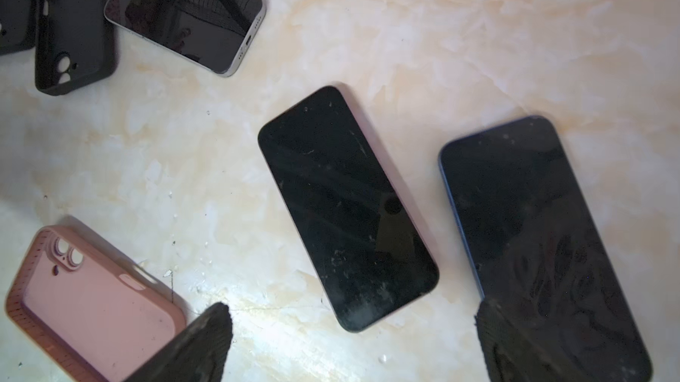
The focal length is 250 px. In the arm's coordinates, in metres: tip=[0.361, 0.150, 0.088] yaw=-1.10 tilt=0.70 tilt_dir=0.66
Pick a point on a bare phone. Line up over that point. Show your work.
Bare phone: pixel (184, 12)
Going straight down, the gripper lands at: (367, 277)
Gap right in the image ~ -0.154 m
Gap up in the image ~ 0.201 m
Image right, in the arm's axes = (cos(yaw), sin(yaw)) = (cos(-1.10), sin(-1.10)) = (0.454, -0.891)
Image up, in the arm's axes = (-sin(yaw), cos(yaw)) = (0.891, 0.454)
Move = gap right * image right + gap up * image up = -0.154 * (0.454, -0.891) + 0.201 * (0.891, 0.454) = (0.109, 0.228) m
Goal = tip + move = (0.361, 0.150) + (0.109, 0.228) = (0.470, 0.378) m
Length of the move = sqrt(0.109**2 + 0.228**2) = 0.253 m
Lined up before moving (within 0.02 m)? 0.253 >= 0.02, so no
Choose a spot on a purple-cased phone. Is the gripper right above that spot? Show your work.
Purple-cased phone: pixel (346, 208)
Going straight down, the gripper lands at: (367, 277)
Gap right in the image ~ -0.013 m
Gap up in the image ~ 0.041 m
Image right, in the arm's axes = (cos(yaw), sin(yaw)) = (cos(-1.10), sin(-1.10)) = (0.454, -0.891)
Image up, in the arm's axes = (-sin(yaw), cos(yaw)) = (0.891, 0.454)
Move = gap right * image right + gap up * image up = -0.013 * (0.454, -0.891) + 0.041 * (0.891, 0.454) = (0.031, 0.030) m
Goal = tip + move = (0.361, 0.150) + (0.031, 0.030) = (0.392, 0.180) m
Length of the move = sqrt(0.031**2 + 0.030**2) = 0.043 m
Lined up (within 0.02 m)? 0.043 >= 0.02, so no
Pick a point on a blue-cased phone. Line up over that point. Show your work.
Blue-cased phone: pixel (542, 247)
Going straight down, the gripper lands at: (367, 277)
Gap right in the image ~ 0.103 m
Gap up in the image ~ 0.018 m
Image right, in the arm's axes = (cos(yaw), sin(yaw)) = (cos(-1.10), sin(-1.10)) = (0.454, -0.891)
Image up, in the arm's axes = (-sin(yaw), cos(yaw)) = (0.891, 0.454)
Move = gap right * image right + gap up * image up = 0.103 * (0.454, -0.891) + 0.018 * (0.891, 0.454) = (0.063, -0.084) m
Goal = tip + move = (0.361, 0.150) + (0.063, -0.084) = (0.424, 0.066) m
Length of the move = sqrt(0.063**2 + (-0.084)**2) = 0.105 m
Lined up before moving (within 0.02 m)? 0.105 >= 0.02, so no
